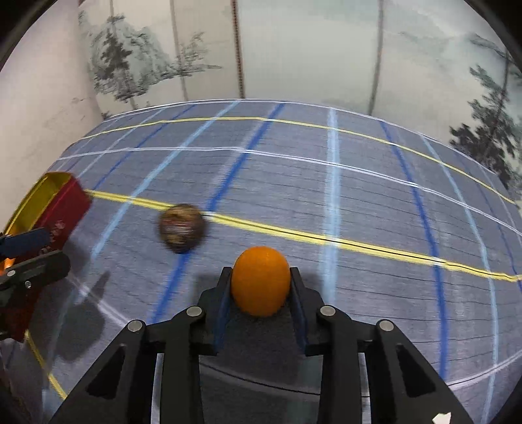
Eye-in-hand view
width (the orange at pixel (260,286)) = 0.03 m
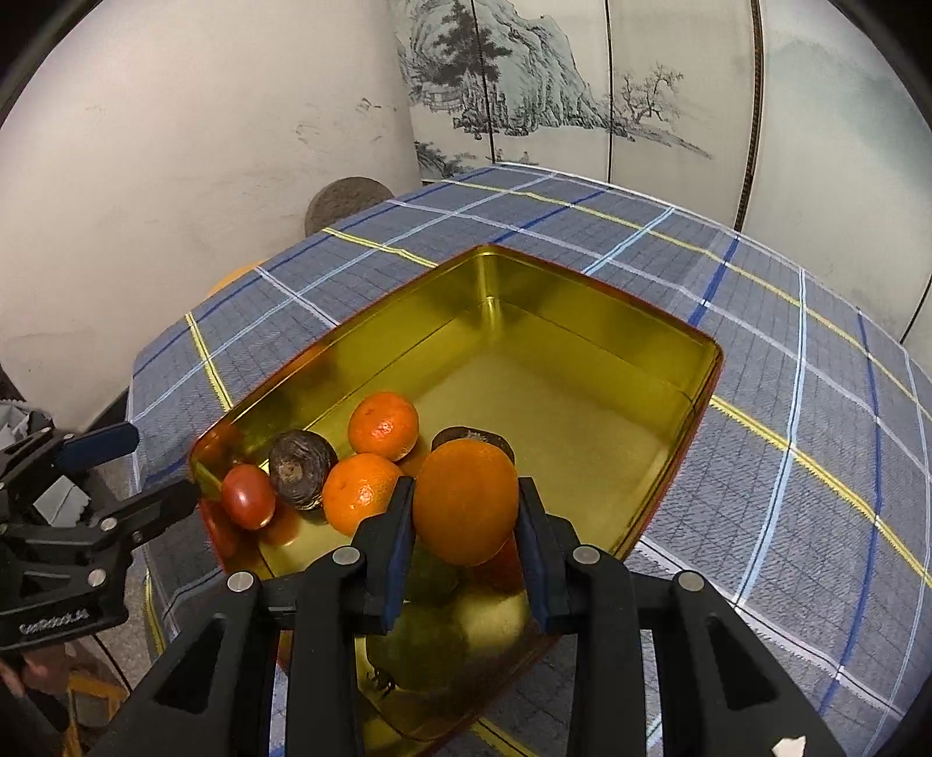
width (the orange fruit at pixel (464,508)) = 0.03 m
